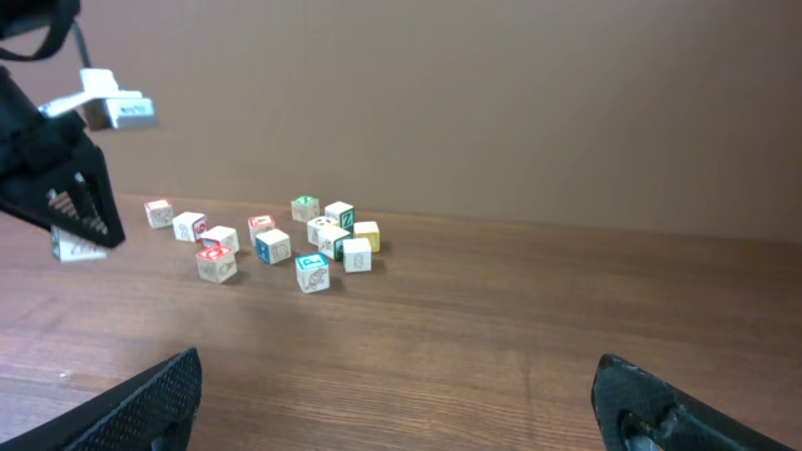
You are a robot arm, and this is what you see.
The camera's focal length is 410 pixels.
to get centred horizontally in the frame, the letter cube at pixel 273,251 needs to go right.
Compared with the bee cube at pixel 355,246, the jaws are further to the right in the image.
